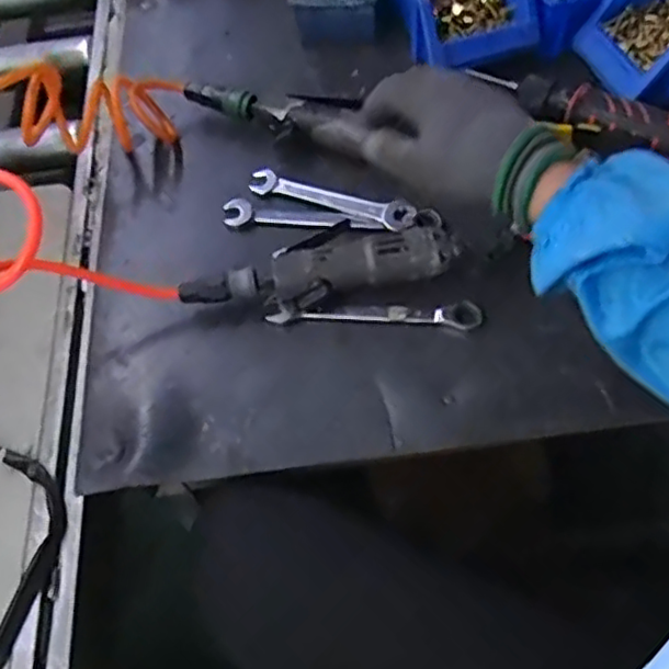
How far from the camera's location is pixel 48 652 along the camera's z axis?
1.527 feet

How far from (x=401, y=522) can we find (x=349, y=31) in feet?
2.406

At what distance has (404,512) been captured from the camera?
111.1cm

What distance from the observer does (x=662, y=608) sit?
985 millimetres

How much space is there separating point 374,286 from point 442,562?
2.216ft

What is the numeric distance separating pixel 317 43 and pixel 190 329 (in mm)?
381

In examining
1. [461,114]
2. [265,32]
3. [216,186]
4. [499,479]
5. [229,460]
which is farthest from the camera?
[499,479]

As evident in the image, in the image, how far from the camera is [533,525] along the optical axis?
1048mm

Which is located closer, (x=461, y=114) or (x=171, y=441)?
(x=461, y=114)

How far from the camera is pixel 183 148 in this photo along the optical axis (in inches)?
27.41

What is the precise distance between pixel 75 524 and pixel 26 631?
0.246ft

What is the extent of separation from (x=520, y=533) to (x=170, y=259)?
2.363 feet

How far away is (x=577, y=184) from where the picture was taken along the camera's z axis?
15.52 inches

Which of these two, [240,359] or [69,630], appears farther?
[240,359]

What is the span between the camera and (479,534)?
108.2 cm

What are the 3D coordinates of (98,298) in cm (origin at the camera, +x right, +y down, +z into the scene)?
(-20.6, -3.1, 60.2)

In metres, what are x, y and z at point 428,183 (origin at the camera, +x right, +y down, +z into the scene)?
(0.062, -0.100, 0.460)

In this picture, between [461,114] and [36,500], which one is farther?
[36,500]

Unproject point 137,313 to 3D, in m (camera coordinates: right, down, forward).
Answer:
(-0.167, -0.018, 0.589)

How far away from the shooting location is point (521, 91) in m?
0.658

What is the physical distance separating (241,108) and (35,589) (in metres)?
0.464

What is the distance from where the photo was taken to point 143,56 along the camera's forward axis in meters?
0.779

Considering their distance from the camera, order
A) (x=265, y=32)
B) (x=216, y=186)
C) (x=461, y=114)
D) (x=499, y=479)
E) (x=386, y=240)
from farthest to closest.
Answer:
1. (x=499, y=479)
2. (x=265, y=32)
3. (x=216, y=186)
4. (x=386, y=240)
5. (x=461, y=114)
